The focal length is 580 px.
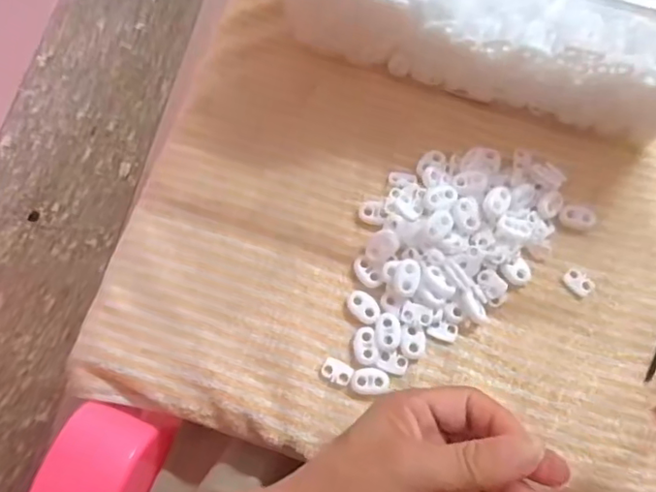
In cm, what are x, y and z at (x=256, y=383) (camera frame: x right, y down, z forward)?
(-4.3, 8.2, 34.6)

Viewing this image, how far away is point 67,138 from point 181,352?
0.752m

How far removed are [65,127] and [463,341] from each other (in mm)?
850

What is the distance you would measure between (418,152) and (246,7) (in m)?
0.165

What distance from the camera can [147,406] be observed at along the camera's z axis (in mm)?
352

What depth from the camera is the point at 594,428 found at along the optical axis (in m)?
0.339

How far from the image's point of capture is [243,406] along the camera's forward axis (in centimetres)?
33.9

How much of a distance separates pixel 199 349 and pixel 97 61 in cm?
83.7

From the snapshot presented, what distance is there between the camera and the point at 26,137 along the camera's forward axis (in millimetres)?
964

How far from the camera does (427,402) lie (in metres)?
0.299

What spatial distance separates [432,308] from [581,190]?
0.466ft

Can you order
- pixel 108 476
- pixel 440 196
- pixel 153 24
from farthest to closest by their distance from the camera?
pixel 153 24, pixel 440 196, pixel 108 476

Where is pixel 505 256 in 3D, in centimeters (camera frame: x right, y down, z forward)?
(11.0, 0.6, 35.9)

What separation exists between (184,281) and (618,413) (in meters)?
0.274

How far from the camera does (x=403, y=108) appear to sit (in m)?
0.407

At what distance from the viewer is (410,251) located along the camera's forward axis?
365mm

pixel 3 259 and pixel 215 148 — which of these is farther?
pixel 3 259

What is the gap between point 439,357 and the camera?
1.154ft

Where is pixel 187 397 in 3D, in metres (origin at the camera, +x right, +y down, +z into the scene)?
(-0.083, 0.090, 0.344)

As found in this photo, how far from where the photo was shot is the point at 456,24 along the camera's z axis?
1.105 ft

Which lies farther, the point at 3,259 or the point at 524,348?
the point at 3,259

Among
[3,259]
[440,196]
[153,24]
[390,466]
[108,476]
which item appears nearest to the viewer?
[390,466]
